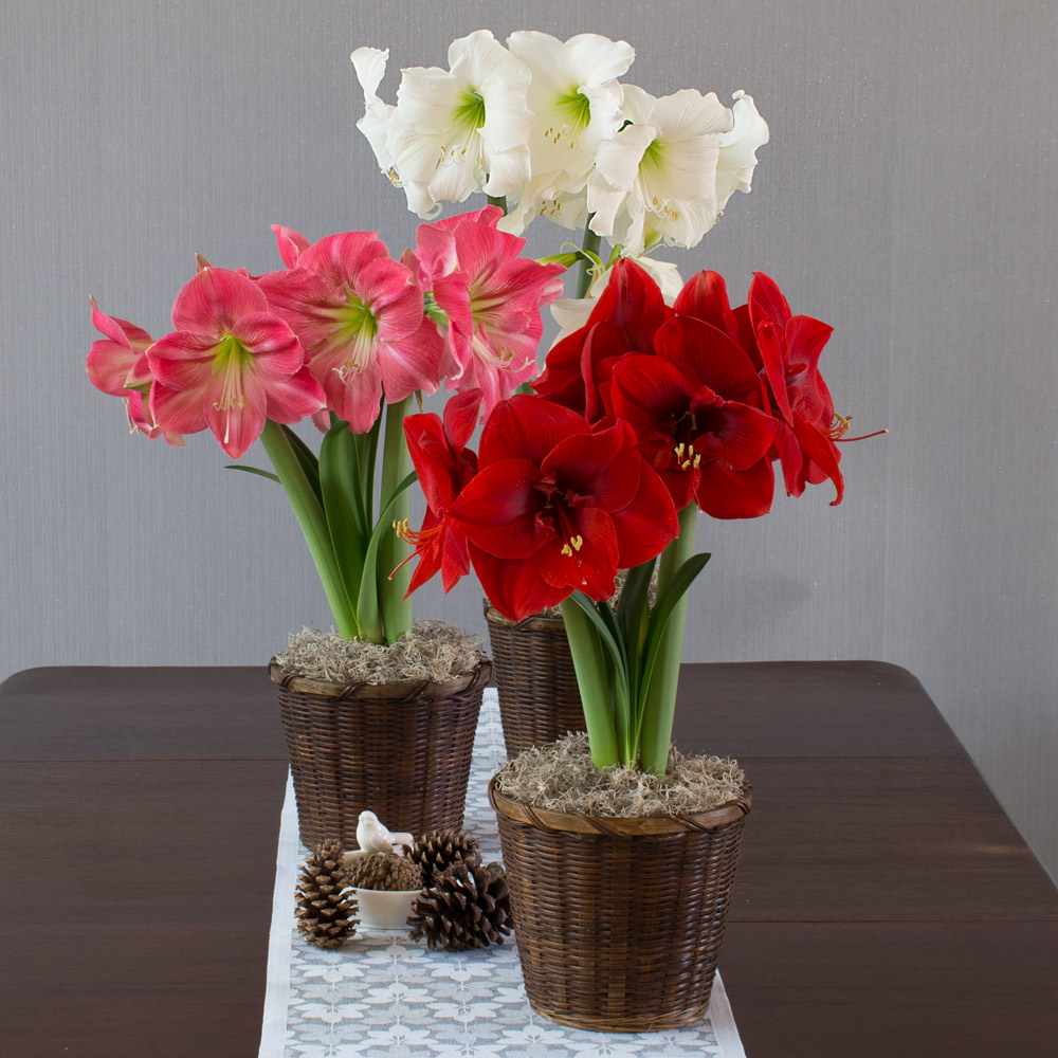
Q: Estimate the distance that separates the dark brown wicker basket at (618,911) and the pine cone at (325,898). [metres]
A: 0.30 meters
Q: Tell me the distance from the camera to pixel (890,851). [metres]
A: 1.79 meters
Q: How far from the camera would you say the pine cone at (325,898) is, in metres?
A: 1.61 meters
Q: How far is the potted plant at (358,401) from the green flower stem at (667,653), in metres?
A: 0.33 meters
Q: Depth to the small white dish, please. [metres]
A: 1.64 meters
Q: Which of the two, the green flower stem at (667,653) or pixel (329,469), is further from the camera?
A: pixel (329,469)
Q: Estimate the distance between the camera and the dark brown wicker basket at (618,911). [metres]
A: 1.43 meters
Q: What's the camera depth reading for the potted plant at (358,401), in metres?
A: 1.58 meters
